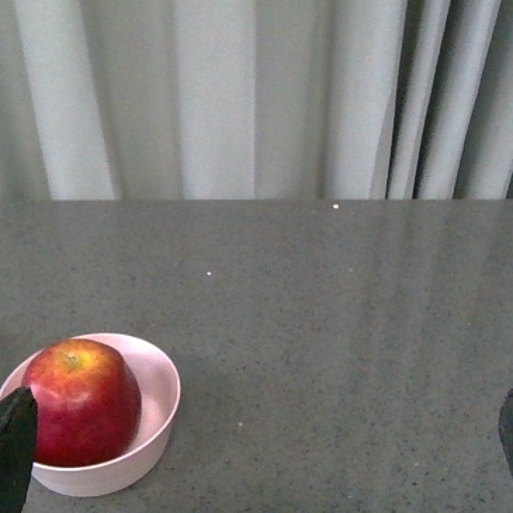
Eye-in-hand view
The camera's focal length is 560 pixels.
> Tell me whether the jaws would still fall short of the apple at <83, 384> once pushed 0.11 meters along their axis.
yep
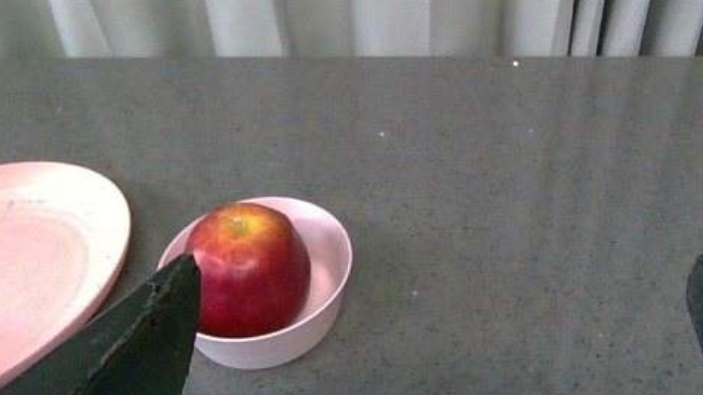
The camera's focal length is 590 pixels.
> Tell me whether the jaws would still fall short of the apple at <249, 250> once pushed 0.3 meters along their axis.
nope
